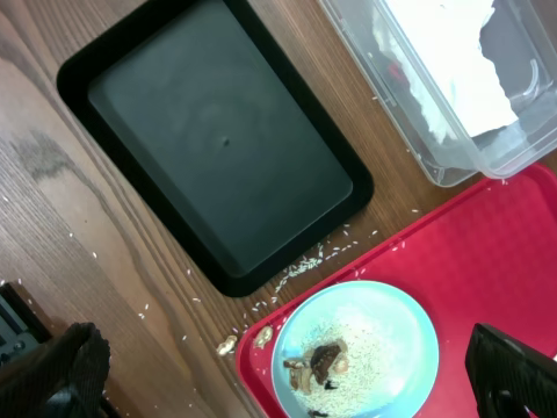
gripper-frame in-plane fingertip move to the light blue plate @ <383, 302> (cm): 10.7 to the right, 20.6 down
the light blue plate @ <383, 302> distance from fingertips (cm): 34.9
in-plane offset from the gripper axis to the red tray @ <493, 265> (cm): 23.9 to the right, 17.6 down
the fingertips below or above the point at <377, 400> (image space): above
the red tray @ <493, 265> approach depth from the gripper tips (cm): 29.1
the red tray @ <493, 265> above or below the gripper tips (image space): above
